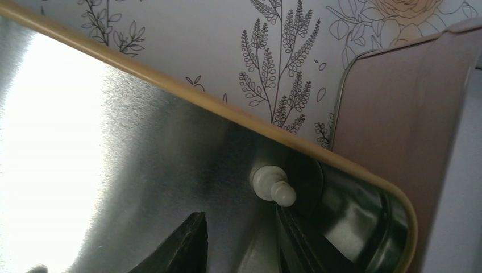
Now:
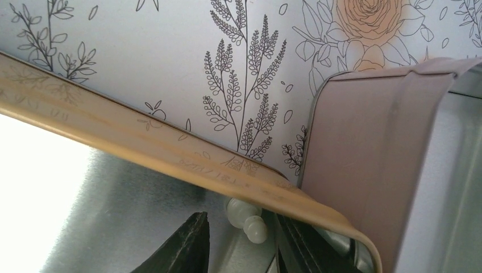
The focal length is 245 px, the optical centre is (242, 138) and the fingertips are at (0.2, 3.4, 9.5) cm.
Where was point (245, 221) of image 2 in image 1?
[271, 188]
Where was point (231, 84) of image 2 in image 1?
[266, 61]
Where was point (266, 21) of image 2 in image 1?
[300, 1]
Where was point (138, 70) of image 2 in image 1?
[181, 46]
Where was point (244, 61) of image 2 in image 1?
[278, 40]
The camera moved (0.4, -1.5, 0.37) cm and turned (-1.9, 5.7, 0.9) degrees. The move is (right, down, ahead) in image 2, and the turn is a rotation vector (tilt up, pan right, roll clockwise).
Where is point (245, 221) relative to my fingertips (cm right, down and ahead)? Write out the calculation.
Match in image 1: (271, 188)
Lens distortion: small
Without the rotation = (271, 188) rotated by (1.9, -5.7, -0.9) degrees = (247, 179)
Disparity in y = 179 - 221 = -42 px
Pixels from centre = 179 - 138 = 41 px
Depth = (focal length × move down - pixels from centre × move ahead) / disparity = (245 × (-1.5) - 41 × 0.37) / (-42) = (-367.5 - 15.17) / (-42) = -382.67 / (-42) = 9.1 cm
Right of the camera = (x - centre x) × depth / focal length = (245 - 242) × 9.1 / 245 = 0.1 cm
Down from the camera = (y - centre y) × depth / focal length = (221 - 138) × 9.1 / 245 = 3.1 cm
Offset = (right, down, depth) - fingertips = (0.1, 3.1, 9.1) - (0.2, 3.4, 9.5) = (-0.1, -0.3, -0.4) cm
Would the fingertips close on that exact spot? yes
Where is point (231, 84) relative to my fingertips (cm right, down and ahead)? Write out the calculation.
Match in image 1: (266, 61)
Lens distortion: small
Without the rotation = (266, 61) rotated by (1.9, -5.7, -0.9) degrees = (240, 52)
Disparity in y = 52 - 84 = -32 px
Pixels from centre = 52 - 138 = -86 px
Depth = (focal length × move down - pixels from centre × move ahead) / disparity = (245 × (-1.5) - (-86) × 0.37) / (-32) = (-367.5 - (-31.82)) / (-32) = -335.68 / (-32) = 10.5 cm
Right of the camera = (x - centre x) × depth / focal length = (231 - 242) × 10.5 / 245 = -0.5 cm
Down from the camera = (y - centre y) × depth / focal length = (84 - 138) × 10.5 / 245 = -2.3 cm
Offset = (right, down, depth) - fingertips = (-0.5, -2.3, 10.5) - (0.2, 3.4, 9.5) = (-0.7, -5.7, 1.0) cm
Would the fingertips close on that exact spot? no
